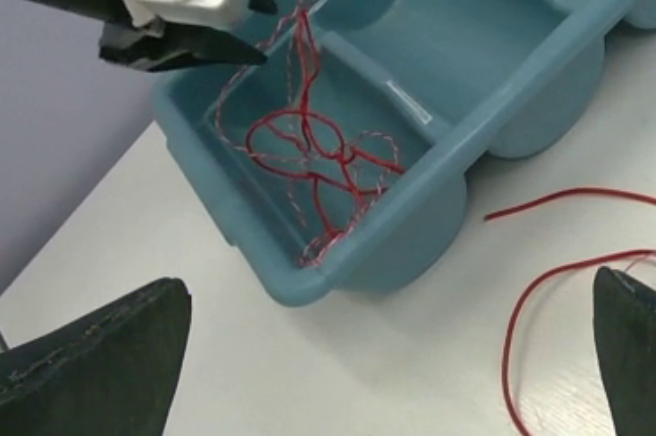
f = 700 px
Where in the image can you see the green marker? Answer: Not in the image.
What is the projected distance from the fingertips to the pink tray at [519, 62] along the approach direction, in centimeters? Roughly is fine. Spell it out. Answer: Pink tray not visible.
